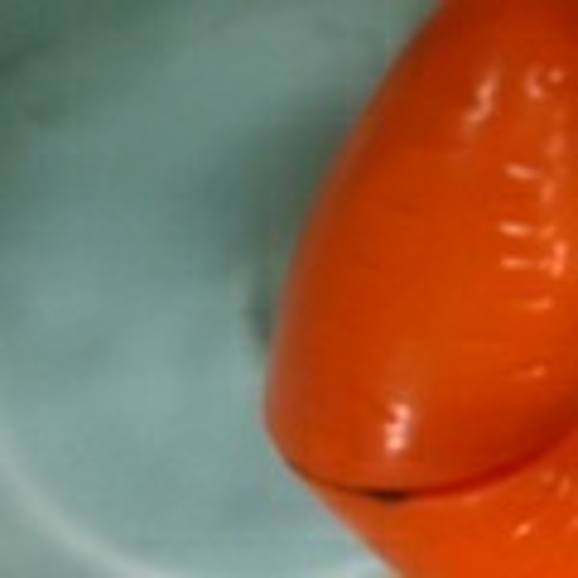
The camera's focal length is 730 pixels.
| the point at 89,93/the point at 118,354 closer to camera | The point at 89,93. |
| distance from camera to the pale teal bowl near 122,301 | 0.098 m. |
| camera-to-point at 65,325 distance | 0.097 m. |
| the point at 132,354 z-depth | 0.100 m. |
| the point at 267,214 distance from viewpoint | 0.094 m. |
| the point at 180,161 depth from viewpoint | 0.088 m. |
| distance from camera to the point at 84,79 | 0.078 m. |
